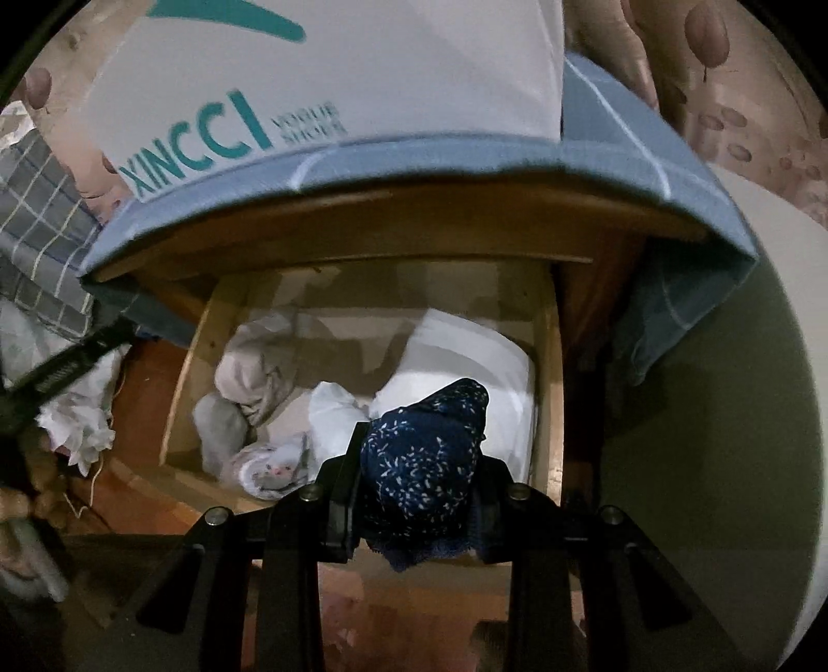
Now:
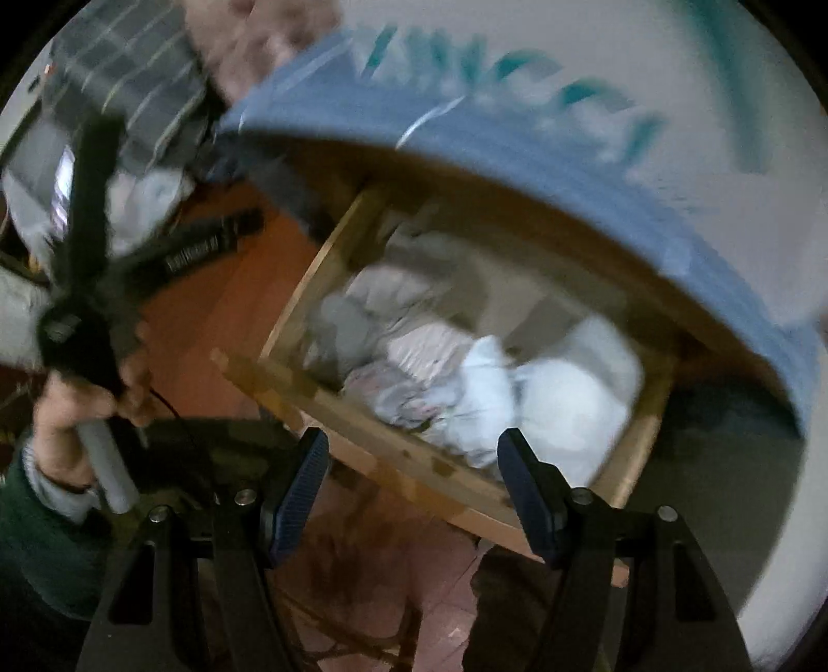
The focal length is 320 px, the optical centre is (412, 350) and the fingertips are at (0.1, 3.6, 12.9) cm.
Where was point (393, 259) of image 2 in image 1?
[234, 346]
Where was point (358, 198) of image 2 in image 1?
[208, 305]
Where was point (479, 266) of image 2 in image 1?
[329, 327]
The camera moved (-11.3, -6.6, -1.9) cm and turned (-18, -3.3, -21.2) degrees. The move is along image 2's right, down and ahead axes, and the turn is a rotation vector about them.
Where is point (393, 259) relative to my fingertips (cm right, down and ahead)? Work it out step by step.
Same point in image 1: (234, 346)
Lens distortion: too large to triangulate
Estimated depth ≈ 28.2 cm
Right of the camera ≈ -1.7 cm
Down from the camera ≈ -8.3 cm
From the fingertips = (right, down, depth) - fingertips = (-1.7, -8.3, 28.2) - (0.1, 3.6, 12.9) = (-1.8, -11.9, 15.3) cm
Between the fingers? no
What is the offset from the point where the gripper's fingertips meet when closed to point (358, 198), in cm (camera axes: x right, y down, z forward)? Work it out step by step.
Same point in image 1: (208, 305)
Lens distortion: too large to triangulate
Estimated depth ≈ 30.0 cm
Right of the camera ≈ -5.5 cm
Down from the camera ≈ -15.7 cm
From the fingertips = (right, down, depth) - fingertips = (-5.5, -15.7, 30.0) - (0.1, 3.6, 12.9) = (-5.6, -19.3, 17.1) cm
Between the fingers? no
